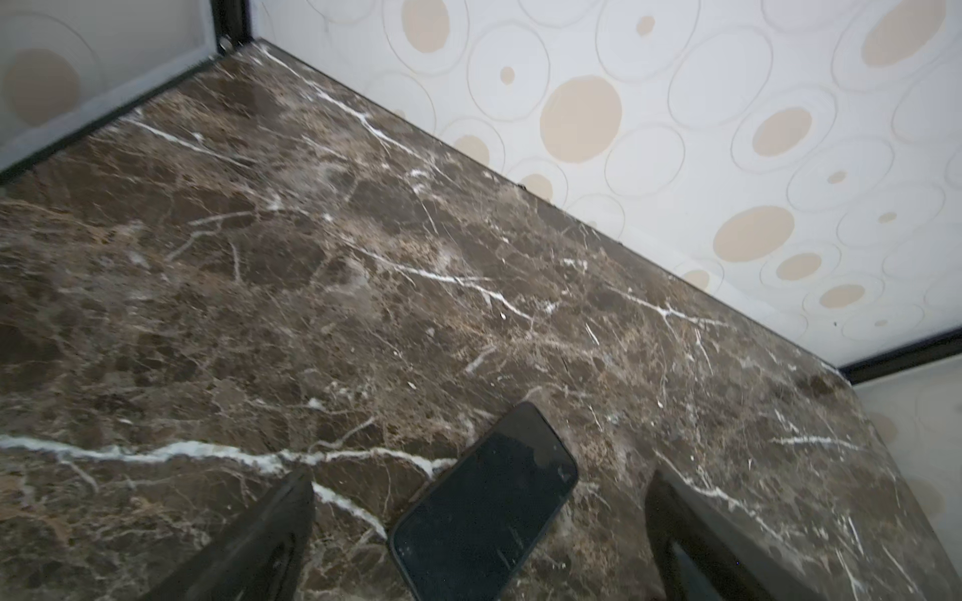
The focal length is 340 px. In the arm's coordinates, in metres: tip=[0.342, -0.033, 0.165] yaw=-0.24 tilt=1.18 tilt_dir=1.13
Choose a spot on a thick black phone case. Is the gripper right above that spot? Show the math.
Thick black phone case: pixel (522, 405)
Where the gripper would land: (360, 542)
Gap right in the picture ≈ 0.114 m
Gap up in the picture ≈ 0.094 m
Picture right, in the arm's axes = (cos(yaw), sin(yaw)) = (cos(-0.24), sin(-0.24)) = (0.971, -0.238)
Picture up, in the arm's axes = (-sin(yaw), cos(yaw)) = (0.238, 0.971)
Move = gap right · picture right + gap up · picture up = 0.114 · (0.971, -0.238) + 0.094 · (0.238, 0.971) = (0.133, 0.064) m
New position = tip + move = (0.342, -0.033) + (0.133, 0.064) = (0.475, 0.031) m
Distance to move = √(0.133² + 0.064²) = 0.148 m
Lined up (within 0.02 m)? 0.148 ≥ 0.02, so no
